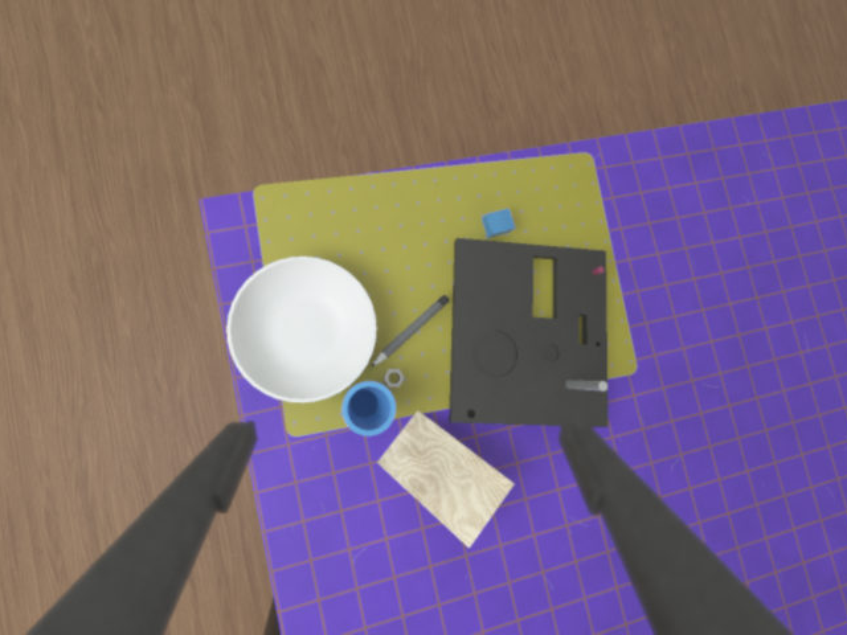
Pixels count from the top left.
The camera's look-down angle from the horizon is 77°.
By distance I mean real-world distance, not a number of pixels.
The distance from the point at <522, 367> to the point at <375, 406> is 6.7in.
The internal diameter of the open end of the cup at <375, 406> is 1.6in.
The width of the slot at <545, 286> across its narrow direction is 1.2in.
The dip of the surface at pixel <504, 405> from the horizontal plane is 0°.
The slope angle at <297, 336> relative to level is 0°.
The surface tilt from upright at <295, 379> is 50°.
